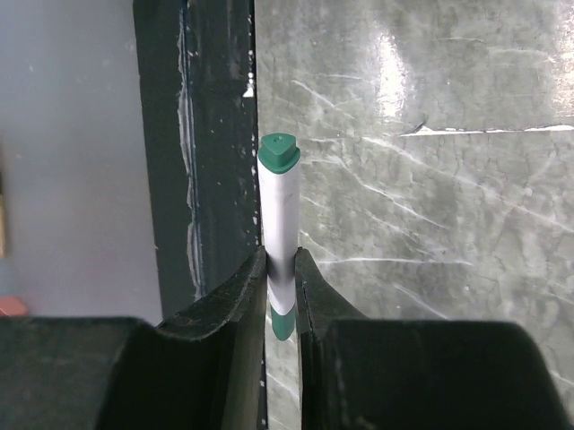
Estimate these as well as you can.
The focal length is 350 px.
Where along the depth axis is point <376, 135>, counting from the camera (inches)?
Around 8.8 in
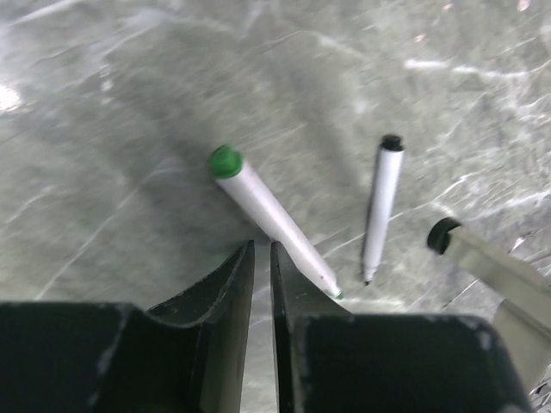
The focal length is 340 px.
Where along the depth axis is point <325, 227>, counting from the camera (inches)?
Around 6.5 in
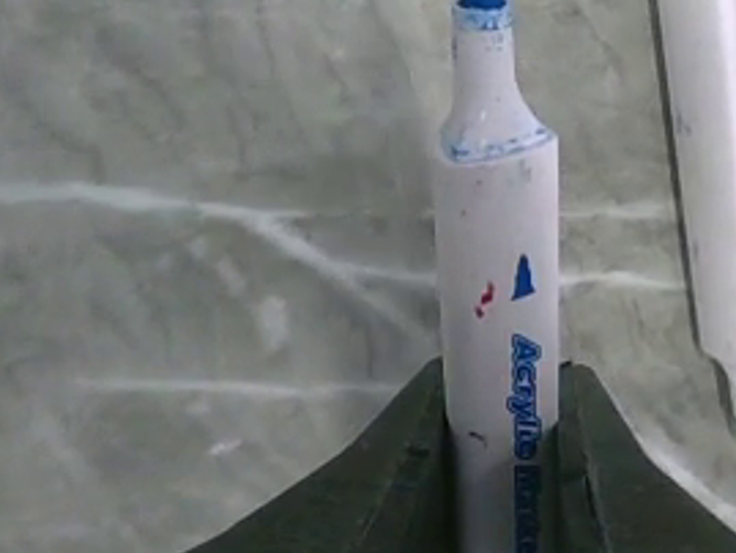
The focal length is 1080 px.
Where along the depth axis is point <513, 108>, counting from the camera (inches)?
Around 4.2 in
